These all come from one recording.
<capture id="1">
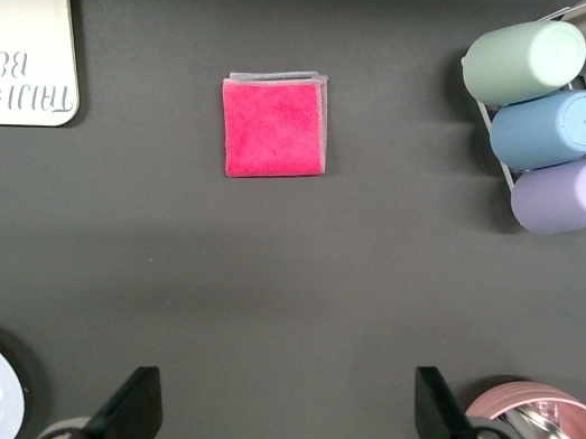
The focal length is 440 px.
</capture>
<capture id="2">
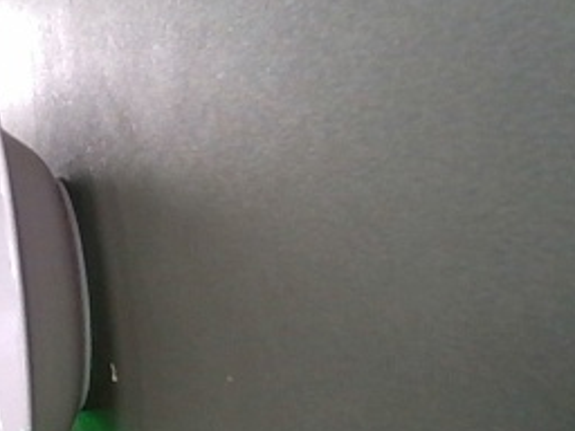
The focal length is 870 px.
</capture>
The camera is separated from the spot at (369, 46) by 5.6 inches.
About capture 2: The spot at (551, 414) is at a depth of 4.4 inches.
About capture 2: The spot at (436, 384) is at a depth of 5.2 inches.
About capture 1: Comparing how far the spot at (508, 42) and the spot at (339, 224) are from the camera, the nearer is the spot at (508, 42).
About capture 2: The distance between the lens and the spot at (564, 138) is 4.2 inches.
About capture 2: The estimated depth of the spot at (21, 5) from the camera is 16.4 inches.
